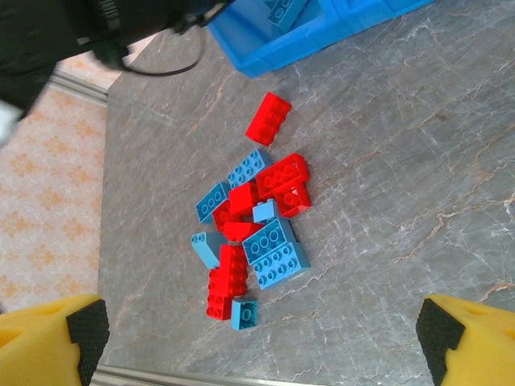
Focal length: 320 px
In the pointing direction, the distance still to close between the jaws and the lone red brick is 33 centimeters.
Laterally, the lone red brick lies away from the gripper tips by 1 centimeter right.
